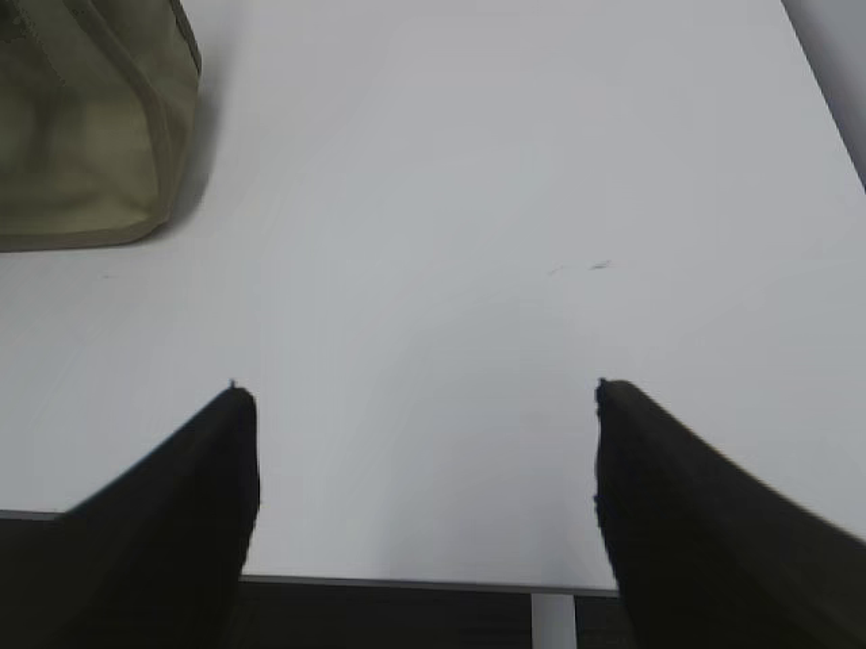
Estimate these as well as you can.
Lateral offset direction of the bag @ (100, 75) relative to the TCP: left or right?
I'm going with left.
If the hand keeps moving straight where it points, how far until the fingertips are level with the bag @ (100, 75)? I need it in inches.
10.8 in in the pointing direction.
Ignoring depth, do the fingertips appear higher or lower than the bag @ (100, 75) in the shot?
In the shot, the fingertips appear lower than the bag @ (100, 75).
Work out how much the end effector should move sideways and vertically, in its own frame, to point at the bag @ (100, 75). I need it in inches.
You'd move 6.6 in left and 1.4 in up.
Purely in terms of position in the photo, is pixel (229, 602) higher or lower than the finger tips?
In the photo, pixel (229, 602) appears lower than the finger tips.
